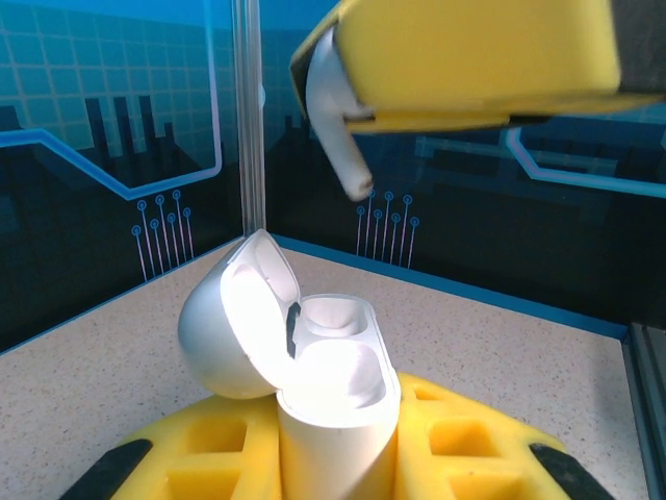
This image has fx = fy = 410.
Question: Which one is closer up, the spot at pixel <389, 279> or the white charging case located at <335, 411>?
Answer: The white charging case located at <335, 411>

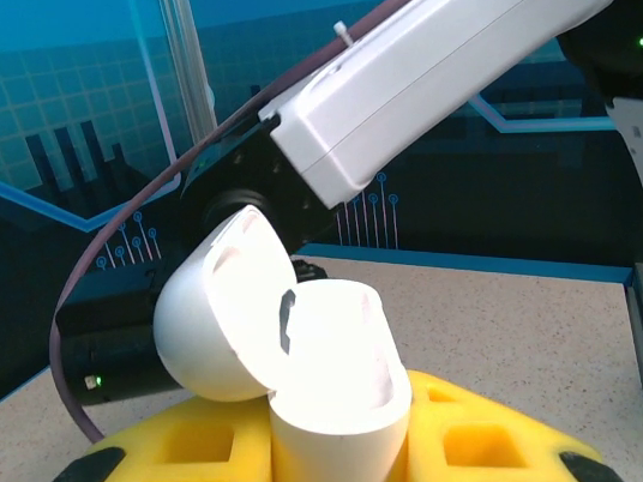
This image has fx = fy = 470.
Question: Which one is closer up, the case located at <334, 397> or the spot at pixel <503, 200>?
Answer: The case located at <334, 397>

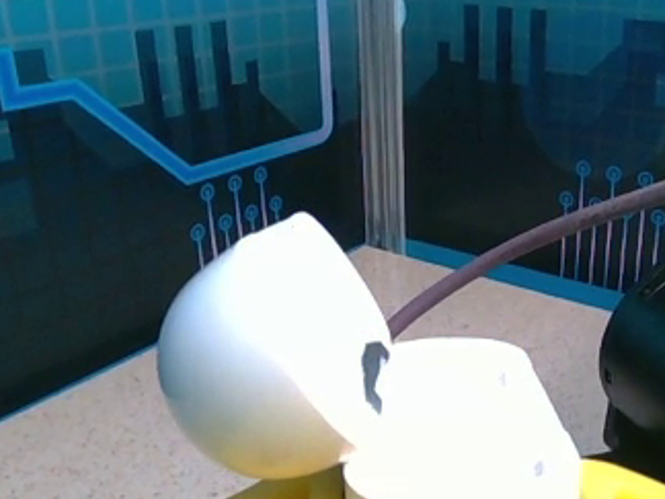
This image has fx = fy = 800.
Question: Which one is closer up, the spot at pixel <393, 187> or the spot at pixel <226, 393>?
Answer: The spot at pixel <226, 393>

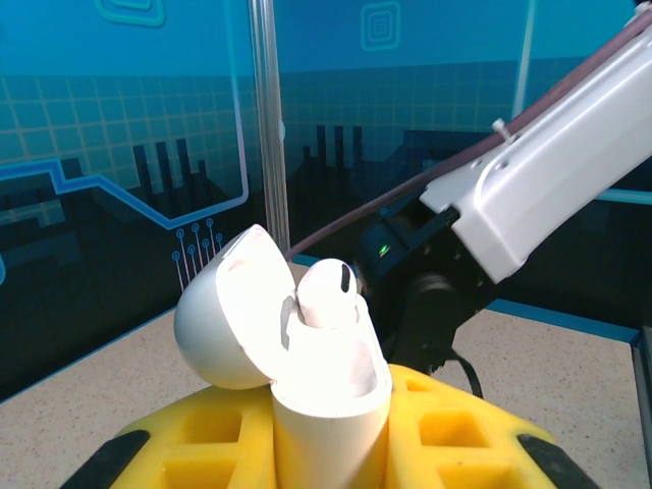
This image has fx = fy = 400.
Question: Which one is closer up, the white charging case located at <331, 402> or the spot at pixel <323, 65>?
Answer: The white charging case located at <331, 402>

